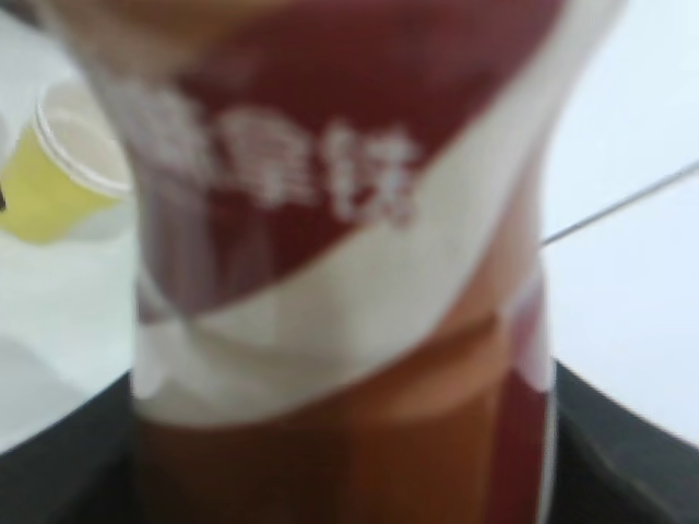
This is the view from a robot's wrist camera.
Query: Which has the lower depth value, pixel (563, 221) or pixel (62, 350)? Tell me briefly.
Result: Between pixel (62, 350) and pixel (563, 221), the nearer to the camera turns out to be pixel (62, 350).
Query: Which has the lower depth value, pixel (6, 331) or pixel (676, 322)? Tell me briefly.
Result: Between pixel (676, 322) and pixel (6, 331), the nearer to the camera turns out to be pixel (6, 331).
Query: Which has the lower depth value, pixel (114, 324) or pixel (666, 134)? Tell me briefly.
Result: Between pixel (666, 134) and pixel (114, 324), the nearer to the camera turns out to be pixel (114, 324).
